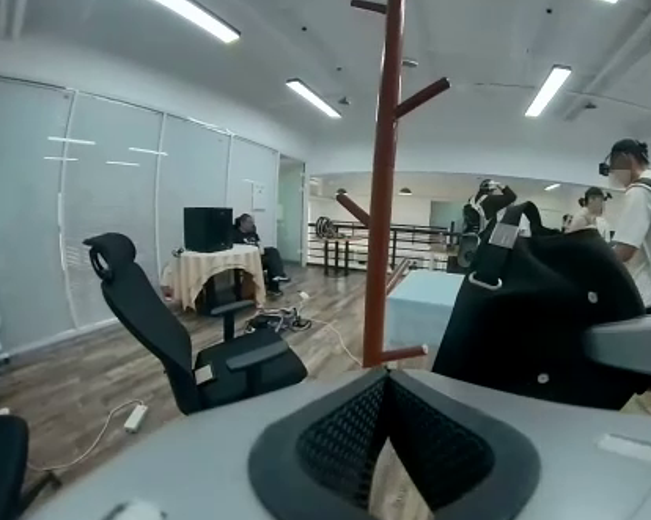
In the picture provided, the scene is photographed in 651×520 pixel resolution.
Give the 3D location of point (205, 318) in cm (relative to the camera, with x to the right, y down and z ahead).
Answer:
(-140.4, 66.1, 271.1)

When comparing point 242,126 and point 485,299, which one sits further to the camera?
point 242,126

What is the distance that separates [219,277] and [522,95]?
18.280ft

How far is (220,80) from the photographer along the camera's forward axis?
2.93 m

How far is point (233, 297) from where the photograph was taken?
10.308 ft

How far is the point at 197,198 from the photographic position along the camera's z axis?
3120 mm

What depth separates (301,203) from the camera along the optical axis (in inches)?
209.73

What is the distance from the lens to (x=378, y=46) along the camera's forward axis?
8.648ft

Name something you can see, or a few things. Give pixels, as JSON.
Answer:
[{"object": "cap", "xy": [626, 148]}]

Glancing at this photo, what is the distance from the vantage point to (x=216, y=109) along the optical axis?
119.54 inches

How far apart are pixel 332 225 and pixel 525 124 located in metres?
4.19

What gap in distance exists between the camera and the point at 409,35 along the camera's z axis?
2.27m

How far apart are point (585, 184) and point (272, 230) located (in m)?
6.00

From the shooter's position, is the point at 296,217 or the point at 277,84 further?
the point at 296,217

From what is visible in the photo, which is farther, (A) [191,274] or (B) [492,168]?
(B) [492,168]

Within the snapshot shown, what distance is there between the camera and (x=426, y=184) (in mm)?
4294

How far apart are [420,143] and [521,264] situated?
4.65m

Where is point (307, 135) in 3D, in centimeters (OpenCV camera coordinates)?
(-48.1, -267.7, 489.6)
